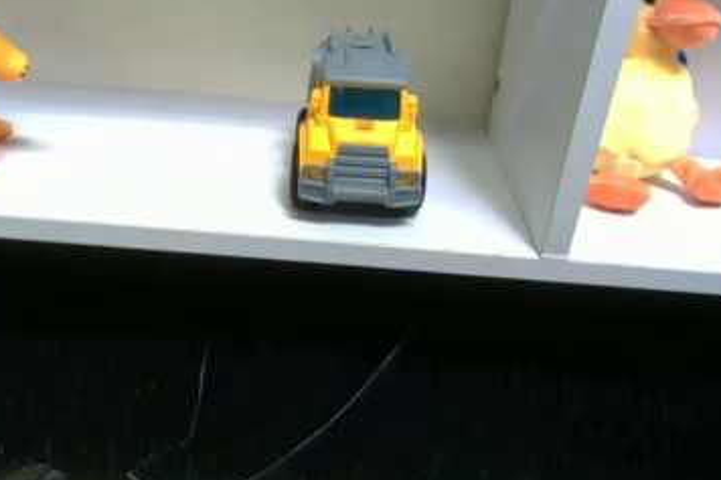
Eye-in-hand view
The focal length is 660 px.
For a robot that picked up the toy truck, which way would it carry it to reach the yellow duck, left or right in the frame?
Right
Robot gripper fingers open to 13cm: is the toy truck too wide to fit between them? Yes or no?
No
